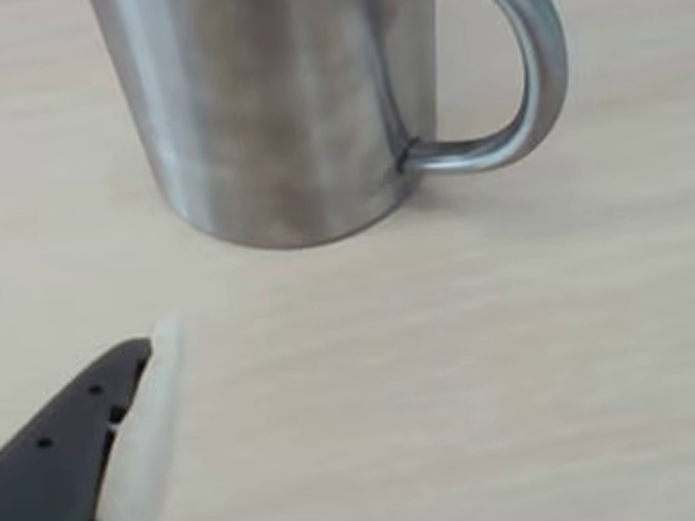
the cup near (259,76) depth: 0.20 m
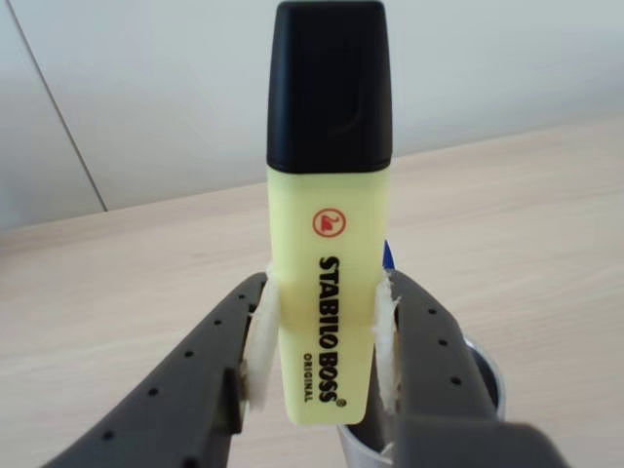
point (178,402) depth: 0.07 m
